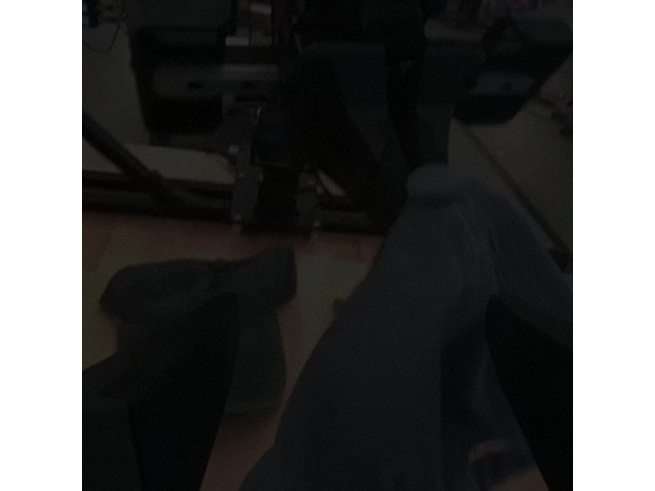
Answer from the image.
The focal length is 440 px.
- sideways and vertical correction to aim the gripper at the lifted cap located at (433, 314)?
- Shift it 1.6 centimetres to the right and 0.3 centimetres up.
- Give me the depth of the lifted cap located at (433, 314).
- Looks like 10.5 centimetres.
